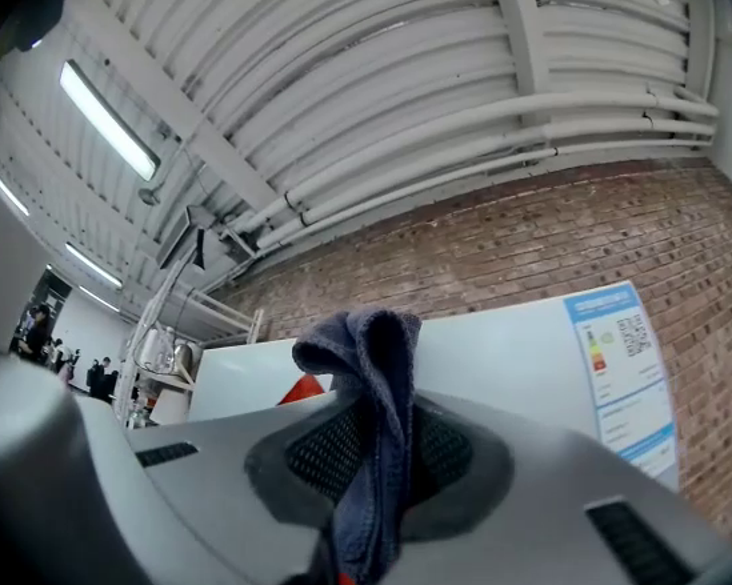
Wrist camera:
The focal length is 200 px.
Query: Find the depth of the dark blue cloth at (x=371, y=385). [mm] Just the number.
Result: 79
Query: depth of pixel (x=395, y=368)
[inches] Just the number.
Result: 3.3
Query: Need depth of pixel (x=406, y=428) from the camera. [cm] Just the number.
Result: 7.8
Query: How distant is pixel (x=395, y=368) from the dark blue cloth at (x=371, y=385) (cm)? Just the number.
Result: 1.3
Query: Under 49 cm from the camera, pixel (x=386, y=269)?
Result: No
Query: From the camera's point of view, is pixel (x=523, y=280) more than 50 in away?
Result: No
